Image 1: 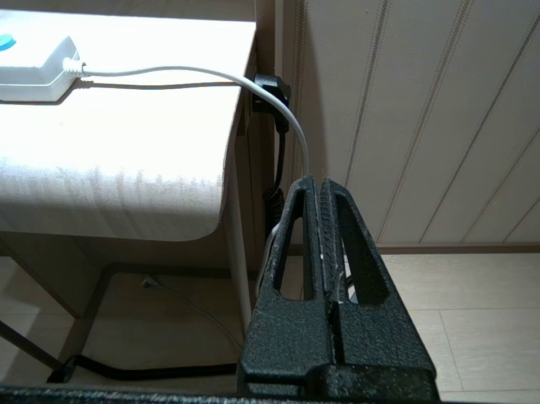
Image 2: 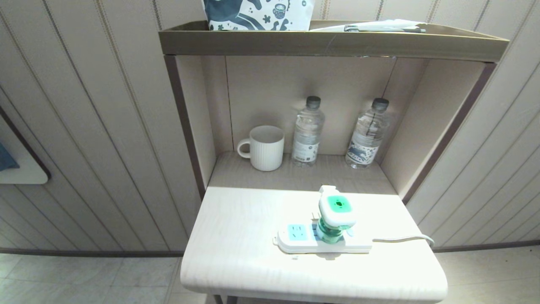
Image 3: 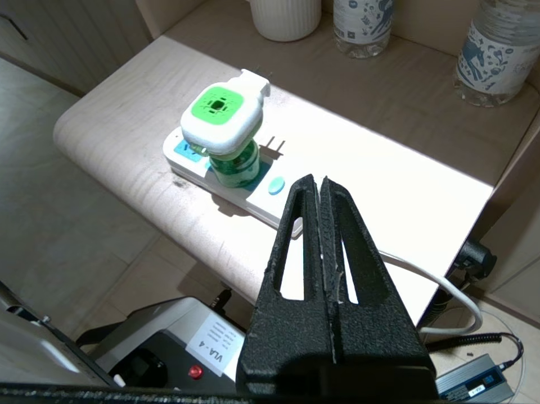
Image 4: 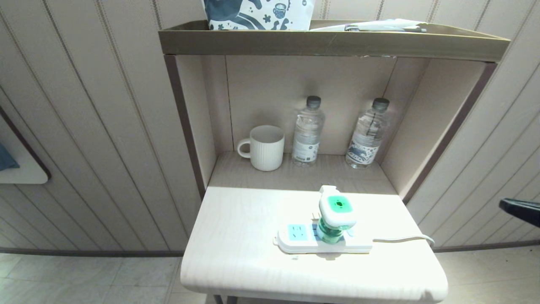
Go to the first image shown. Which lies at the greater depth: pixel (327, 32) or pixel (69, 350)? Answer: Of pixel (327, 32) and pixel (69, 350), the one sitting further away is pixel (69, 350).
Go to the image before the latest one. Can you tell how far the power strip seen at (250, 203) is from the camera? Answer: Measured from the camera, the power strip seen at (250, 203) is 326 mm away.
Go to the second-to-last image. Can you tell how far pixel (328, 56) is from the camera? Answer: The picture puts pixel (328, 56) at a depth of 450 mm.
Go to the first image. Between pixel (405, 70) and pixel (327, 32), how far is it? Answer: As the crow flies, pixel (327, 32) to pixel (405, 70) is 153 mm.
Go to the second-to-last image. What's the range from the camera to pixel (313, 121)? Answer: Pixel (313, 121) has a depth from the camera of 397 mm.
